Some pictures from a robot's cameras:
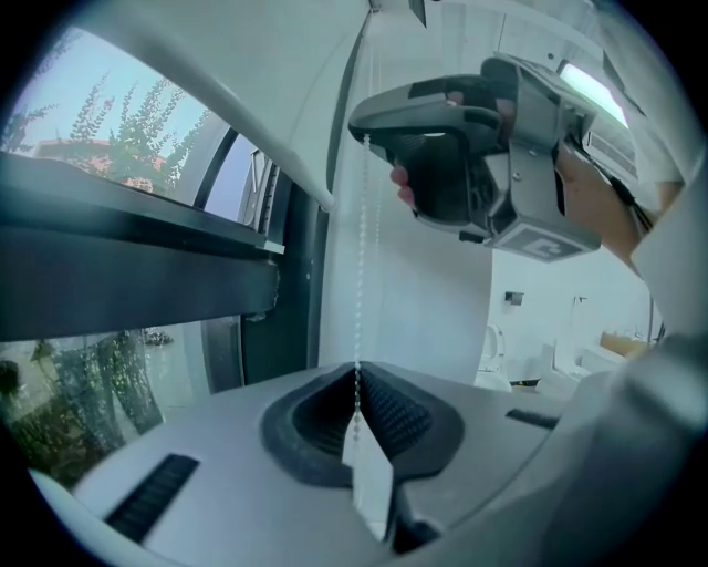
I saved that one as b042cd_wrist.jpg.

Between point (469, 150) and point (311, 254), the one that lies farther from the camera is point (311, 254).
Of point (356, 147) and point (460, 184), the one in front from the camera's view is point (460, 184).
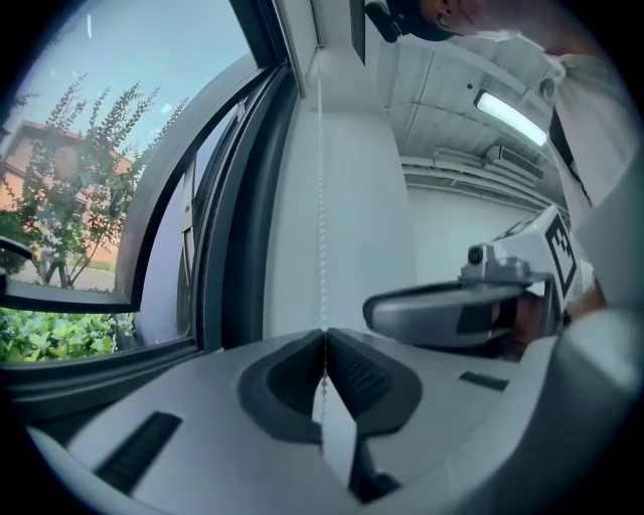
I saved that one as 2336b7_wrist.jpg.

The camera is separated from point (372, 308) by 3.7 inches.
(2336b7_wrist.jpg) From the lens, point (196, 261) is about 6.3 inches away.
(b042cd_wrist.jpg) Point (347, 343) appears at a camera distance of 9.1 inches.
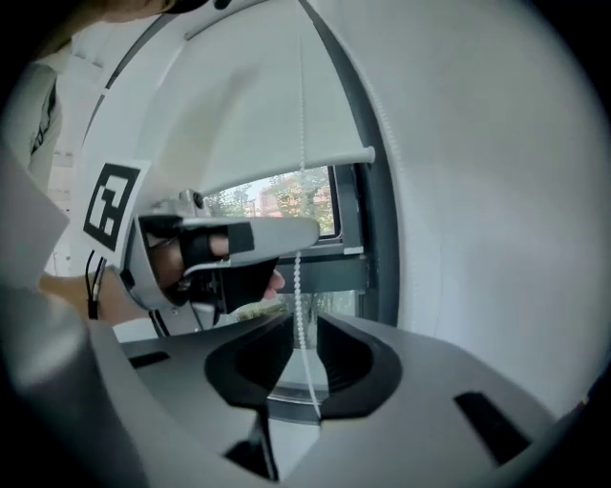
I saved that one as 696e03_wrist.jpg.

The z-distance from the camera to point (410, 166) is 5.3 inches.
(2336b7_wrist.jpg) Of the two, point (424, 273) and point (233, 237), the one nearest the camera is point (233, 237).
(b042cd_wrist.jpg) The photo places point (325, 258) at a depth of 9.5 inches.
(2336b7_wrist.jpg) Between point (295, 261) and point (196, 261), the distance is 5.4 inches.
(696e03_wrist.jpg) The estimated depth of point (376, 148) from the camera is 7.3 inches.
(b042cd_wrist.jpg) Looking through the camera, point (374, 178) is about 8.8 inches away.
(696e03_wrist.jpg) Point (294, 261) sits 10.7 inches from the camera.
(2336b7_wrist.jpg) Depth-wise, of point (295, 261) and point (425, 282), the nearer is point (295, 261).
